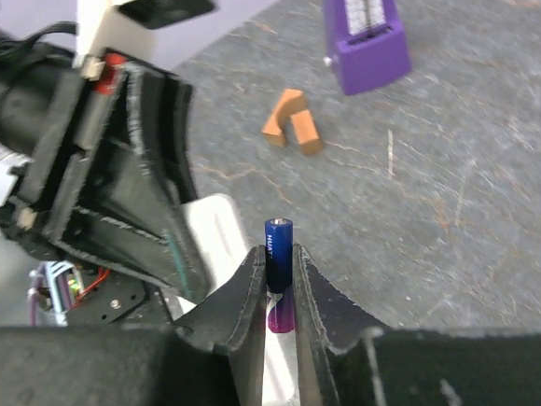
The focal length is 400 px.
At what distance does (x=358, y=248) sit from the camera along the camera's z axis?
42.7cm

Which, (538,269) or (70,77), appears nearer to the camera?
(70,77)

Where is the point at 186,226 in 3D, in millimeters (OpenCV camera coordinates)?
(-45, 12, 216)

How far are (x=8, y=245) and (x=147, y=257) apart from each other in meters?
0.479

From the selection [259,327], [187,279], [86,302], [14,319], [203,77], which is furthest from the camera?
[203,77]

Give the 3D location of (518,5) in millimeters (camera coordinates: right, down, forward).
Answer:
(332, -265, 527)

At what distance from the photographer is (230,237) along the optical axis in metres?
0.223

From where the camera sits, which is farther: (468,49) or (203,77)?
(203,77)

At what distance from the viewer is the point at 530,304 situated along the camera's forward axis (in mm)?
353

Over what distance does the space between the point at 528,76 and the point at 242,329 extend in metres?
0.533

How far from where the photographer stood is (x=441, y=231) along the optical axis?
0.410m

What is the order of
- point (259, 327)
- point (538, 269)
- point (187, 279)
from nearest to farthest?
point (259, 327), point (187, 279), point (538, 269)

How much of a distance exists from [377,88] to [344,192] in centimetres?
16.1

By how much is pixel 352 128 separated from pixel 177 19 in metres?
0.331

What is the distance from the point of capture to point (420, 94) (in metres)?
0.501

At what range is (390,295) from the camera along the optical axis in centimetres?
39.4

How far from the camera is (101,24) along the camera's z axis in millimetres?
185

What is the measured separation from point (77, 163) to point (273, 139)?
33.9 cm

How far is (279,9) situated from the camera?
0.670 m

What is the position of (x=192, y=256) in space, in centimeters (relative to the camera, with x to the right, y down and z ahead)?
(-4.1, 2.8, 21.5)

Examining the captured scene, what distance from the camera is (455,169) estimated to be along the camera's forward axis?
439mm

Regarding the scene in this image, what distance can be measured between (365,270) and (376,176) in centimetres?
11.4
